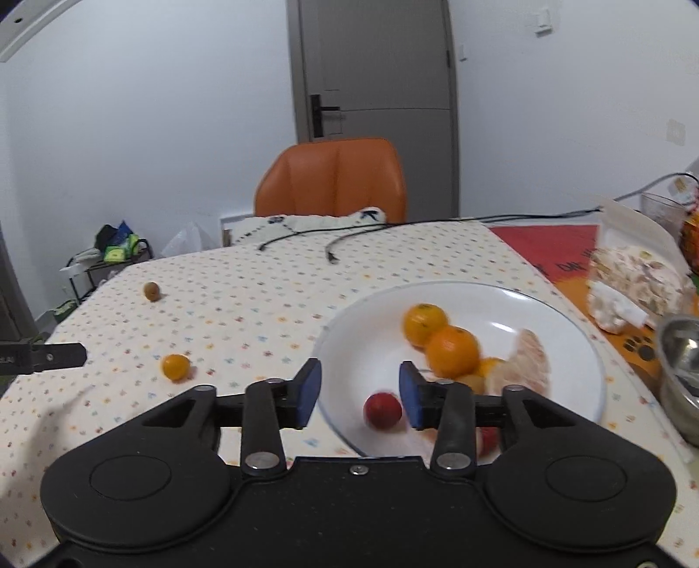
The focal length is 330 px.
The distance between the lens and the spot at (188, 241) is 153.8 cm.
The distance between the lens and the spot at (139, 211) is 162.8 cm.
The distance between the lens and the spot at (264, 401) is 8.2 cm.
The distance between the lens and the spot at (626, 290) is 28.5 cm.
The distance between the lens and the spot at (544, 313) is 24.8 cm.
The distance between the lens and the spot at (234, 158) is 160.3 cm.
